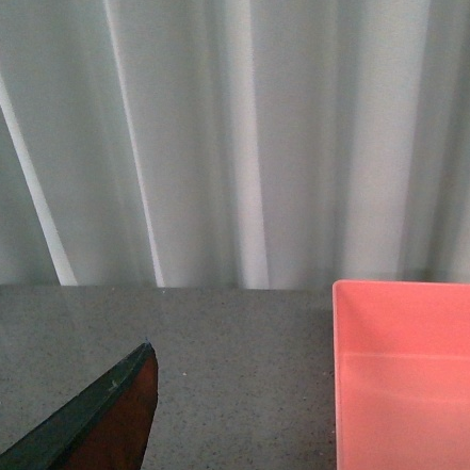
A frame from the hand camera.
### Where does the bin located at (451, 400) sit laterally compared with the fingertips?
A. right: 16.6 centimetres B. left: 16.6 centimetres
A

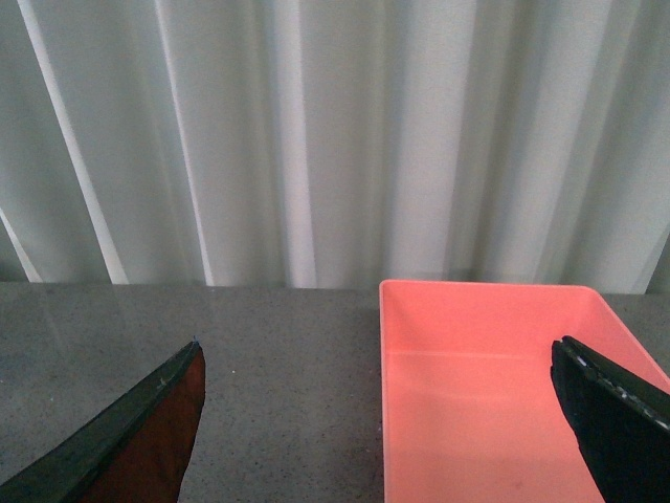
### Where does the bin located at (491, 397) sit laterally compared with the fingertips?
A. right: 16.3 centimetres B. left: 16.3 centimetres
A

